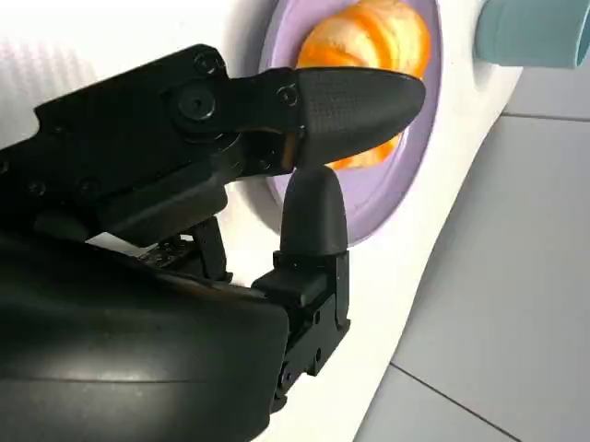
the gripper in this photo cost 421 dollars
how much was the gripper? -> 421 dollars
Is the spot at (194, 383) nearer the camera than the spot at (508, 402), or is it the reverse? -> That's the spot at (194, 383).
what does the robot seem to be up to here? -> probably picking bread-like food off a plate
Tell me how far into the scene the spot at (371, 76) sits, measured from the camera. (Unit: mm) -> Looks like 86 millimeters.
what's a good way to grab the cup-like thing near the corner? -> gently, by its sides
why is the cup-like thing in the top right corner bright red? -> it's not red, it's teal
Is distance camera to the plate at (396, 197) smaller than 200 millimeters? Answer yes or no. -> no
